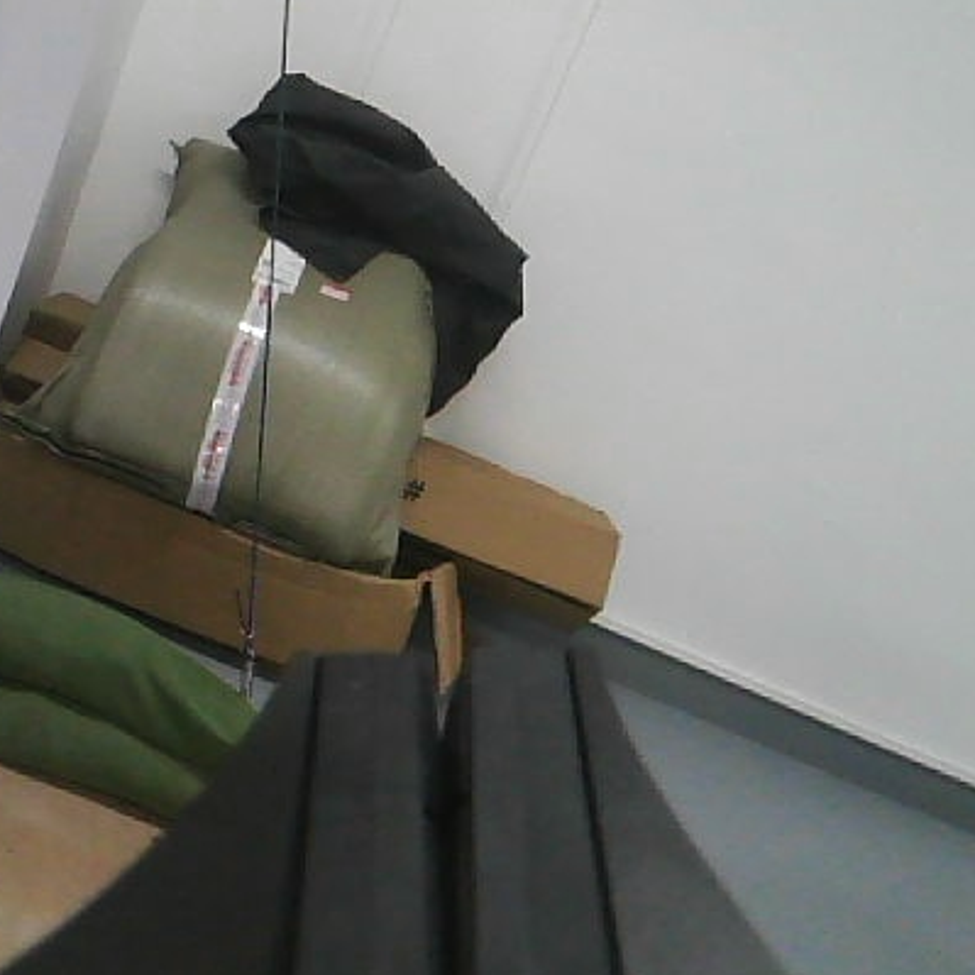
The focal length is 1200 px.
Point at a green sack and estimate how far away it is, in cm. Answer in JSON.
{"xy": [45, 639], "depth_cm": 152.2}
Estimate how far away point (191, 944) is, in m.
0.073
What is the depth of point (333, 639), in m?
1.974
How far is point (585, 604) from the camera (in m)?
2.234
